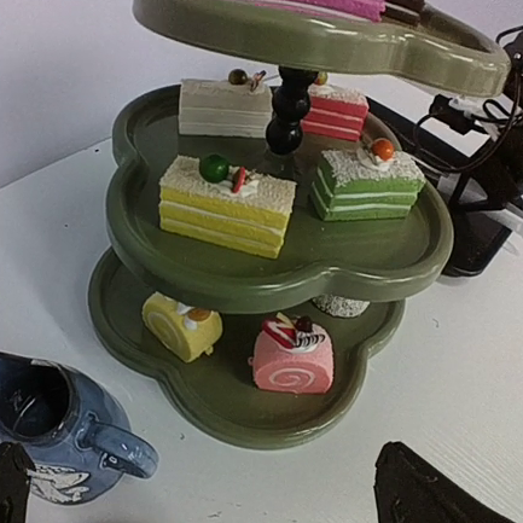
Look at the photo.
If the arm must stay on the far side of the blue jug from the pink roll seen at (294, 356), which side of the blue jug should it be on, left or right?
Left
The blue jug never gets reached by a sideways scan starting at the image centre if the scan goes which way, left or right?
Right
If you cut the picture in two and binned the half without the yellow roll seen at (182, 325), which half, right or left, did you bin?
Right
